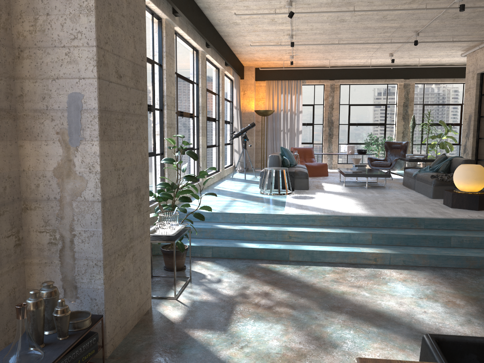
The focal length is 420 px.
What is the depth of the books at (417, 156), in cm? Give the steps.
Endpoints: (406, 156), (426, 157)
Physical size ~ 46.4 cm
Size in pixels = sqrt((426 - 406)**2 + (157 - 156)**2) = 20 px
Distance from the camera = focal length * physical size / size in pixels = 420 * 46.4 / 20 = 974.4 cm
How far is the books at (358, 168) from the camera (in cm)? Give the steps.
Endpoints: (350, 168), (366, 168)
Physical size ~ 34.4 cm
Size in pixels = 366 - 350 = 16 px
Distance from the camera = focal length * physical size / size in pixels = 420 * 34.4 / 16 = 903.0 cm
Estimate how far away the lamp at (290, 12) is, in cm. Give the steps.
Endpoints: (288, 0), (291, 19)
Physical size ~ 30.7 cm
Size in pixels = sqrt((291 - 288)**2 + (19 - 0)**2) = 19 px
Distance from the camera = focal length * physical size / size in pixels = 420 * 30.7 / 19 = 678.6 cm
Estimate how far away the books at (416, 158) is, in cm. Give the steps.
Endpoints: (407, 158), (424, 158)
Physical size ~ 39.6 cm
Size in pixels = 424 - 407 = 17 px
Distance from the camera = focal length * physical size / size in pixels = 420 * 39.6 / 17 = 978.4 cm
